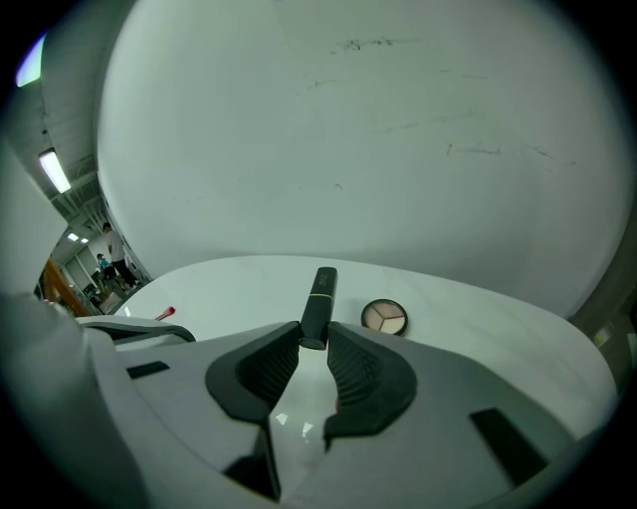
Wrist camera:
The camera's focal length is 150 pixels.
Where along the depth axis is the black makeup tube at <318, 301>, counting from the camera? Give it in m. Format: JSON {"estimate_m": 0.116}
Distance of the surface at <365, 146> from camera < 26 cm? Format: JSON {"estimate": true}
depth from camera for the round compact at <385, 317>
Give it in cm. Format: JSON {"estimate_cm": 14.5}
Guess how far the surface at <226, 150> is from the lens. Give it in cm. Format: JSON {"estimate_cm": 23.1}
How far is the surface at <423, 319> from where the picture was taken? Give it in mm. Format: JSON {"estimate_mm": 145}
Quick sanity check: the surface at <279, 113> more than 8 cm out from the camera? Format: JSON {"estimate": true}
